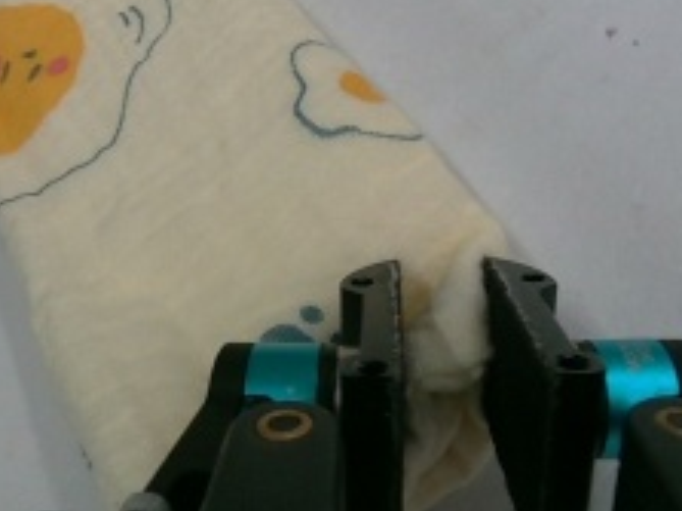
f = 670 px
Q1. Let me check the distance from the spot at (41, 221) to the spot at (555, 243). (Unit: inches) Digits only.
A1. 3.6

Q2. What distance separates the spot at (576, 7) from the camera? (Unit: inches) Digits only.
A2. 5.3

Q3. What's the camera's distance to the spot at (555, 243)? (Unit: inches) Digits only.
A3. 4.4

